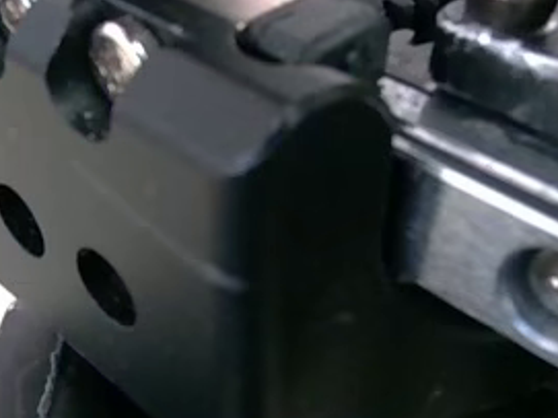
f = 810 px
Prompt: How far off is the surface at <25, 266> from the surface at <130, 264>?
Response: 1.3 cm

Prompt: For this image, determine the depth of the surface at <130, 264>.
A) 5.1 cm
B) 2.4 cm
C) 3.5 cm
D) 7.5 cm
Response: A)

Prompt: how far away is the surface at <402, 289> from the camera in this shot
A) 10.0 cm
B) 18.6 cm
C) 5.4 cm
D) 34.6 cm
Response: C)

Prompt: Work out how far the surface at <23, 410> is from the camera's viewpoint.
A) 11.7 cm
B) 6.4 cm
C) 21.5 cm
D) 39.6 cm
Response: B)

Prompt: Distance of the surface at <25, 266> from the lens?
A) 48.1 cm
B) 12.0 cm
C) 24.0 cm
D) 6.0 cm
Response: D)

Prompt: What's the depth of the surface at <21, 211> in this frame?
A) 12.7 cm
B) 6.0 cm
Response: B)

